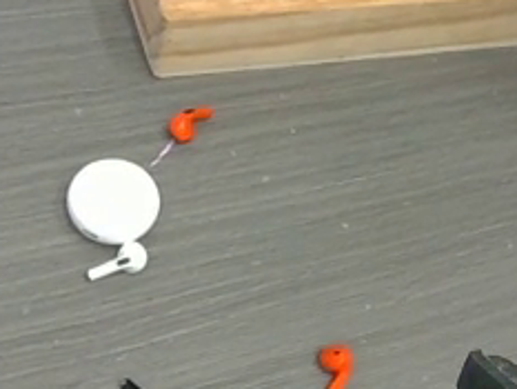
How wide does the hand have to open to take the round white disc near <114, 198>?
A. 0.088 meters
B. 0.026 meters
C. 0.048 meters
C. 0.048 meters
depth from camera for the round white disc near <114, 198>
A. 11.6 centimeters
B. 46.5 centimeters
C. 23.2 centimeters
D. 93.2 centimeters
B. 46.5 centimeters
